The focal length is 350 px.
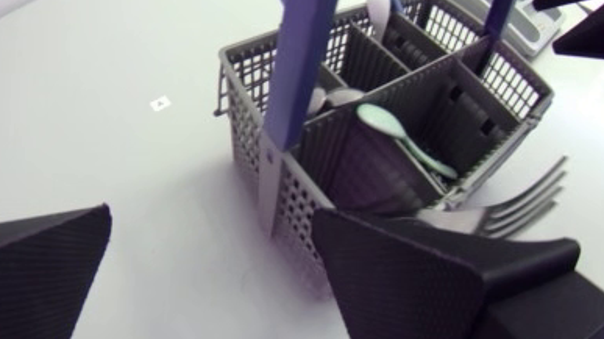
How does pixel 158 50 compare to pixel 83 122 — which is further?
pixel 158 50

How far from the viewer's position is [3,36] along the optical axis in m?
0.360

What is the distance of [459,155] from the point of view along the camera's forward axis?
0.302 metres

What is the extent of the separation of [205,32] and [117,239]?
270 millimetres

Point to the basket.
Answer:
(398, 108)

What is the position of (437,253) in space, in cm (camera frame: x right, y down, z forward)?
(2.6, 1.6, 6.2)

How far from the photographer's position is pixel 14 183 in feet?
0.822

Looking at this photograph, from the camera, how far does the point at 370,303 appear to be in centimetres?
8.3

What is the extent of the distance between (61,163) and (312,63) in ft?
0.857

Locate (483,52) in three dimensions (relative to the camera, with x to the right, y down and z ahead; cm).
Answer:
(17.5, -9.9, 28.7)

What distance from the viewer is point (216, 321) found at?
22.8cm

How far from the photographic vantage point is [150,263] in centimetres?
24.1

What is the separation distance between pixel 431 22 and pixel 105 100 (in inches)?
13.72

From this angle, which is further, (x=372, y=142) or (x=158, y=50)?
(x=158, y=50)

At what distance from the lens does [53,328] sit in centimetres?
6.1

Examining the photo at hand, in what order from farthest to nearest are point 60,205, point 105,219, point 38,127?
point 38,127 → point 60,205 → point 105,219

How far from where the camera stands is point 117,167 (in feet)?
0.914
